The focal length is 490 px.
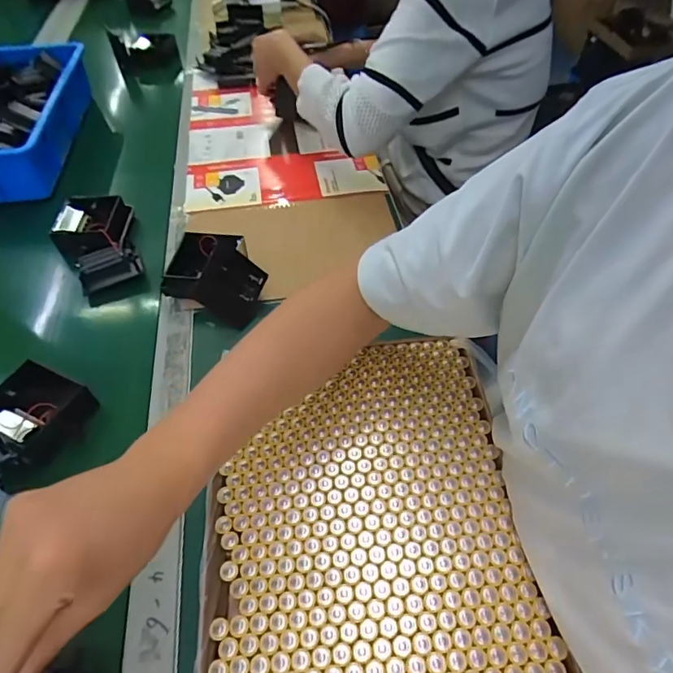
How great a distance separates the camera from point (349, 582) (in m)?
0.362

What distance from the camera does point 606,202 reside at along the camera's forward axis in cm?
25.0

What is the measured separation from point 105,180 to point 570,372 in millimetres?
1040

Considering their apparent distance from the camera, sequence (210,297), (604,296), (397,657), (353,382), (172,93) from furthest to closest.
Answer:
(172,93) → (210,297) → (353,382) → (397,657) → (604,296)

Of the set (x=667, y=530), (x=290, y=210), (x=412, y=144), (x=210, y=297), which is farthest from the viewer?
(x=412, y=144)

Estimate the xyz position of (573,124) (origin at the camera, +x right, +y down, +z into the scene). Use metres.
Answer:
(0.131, -0.117, 0.269)

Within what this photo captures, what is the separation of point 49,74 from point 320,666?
3.460ft

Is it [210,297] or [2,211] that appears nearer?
[210,297]

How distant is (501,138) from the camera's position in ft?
2.731

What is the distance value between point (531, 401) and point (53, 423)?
44.9 cm

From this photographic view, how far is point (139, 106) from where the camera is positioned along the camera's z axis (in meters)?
1.109

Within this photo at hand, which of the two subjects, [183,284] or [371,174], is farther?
[371,174]

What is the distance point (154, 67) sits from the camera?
104.9 centimetres

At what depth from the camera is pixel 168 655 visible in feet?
1.242

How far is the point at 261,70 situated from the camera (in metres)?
0.791

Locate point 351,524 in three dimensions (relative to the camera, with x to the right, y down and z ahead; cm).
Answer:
(1.2, 15.1, 38.9)

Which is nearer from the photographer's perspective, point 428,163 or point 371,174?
point 371,174

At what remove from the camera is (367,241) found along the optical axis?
74.5cm

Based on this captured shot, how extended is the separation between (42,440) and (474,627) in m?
0.421

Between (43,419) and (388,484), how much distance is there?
1.168 feet

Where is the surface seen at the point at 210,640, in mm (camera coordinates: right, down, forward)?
(-88, 213, 340)

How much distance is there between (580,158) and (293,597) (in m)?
0.343

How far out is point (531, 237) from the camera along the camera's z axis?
0.958 ft
